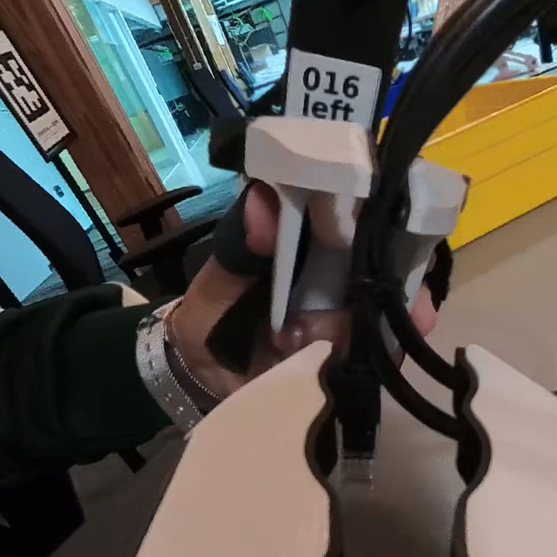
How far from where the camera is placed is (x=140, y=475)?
9.0cm

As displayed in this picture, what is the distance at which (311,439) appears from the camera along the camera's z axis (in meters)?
0.093

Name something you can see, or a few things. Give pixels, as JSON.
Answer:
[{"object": "cable", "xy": [356, 418]}]

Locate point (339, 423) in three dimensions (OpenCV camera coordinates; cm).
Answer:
(1.8, 4.1, 14.6)

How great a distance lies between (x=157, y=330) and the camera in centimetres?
30.4

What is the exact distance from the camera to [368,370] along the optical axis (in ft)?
0.454

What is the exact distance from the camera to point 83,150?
1893 mm

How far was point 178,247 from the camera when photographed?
1116mm

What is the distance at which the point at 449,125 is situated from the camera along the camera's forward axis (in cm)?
67.9

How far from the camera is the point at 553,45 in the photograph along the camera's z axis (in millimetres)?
4086
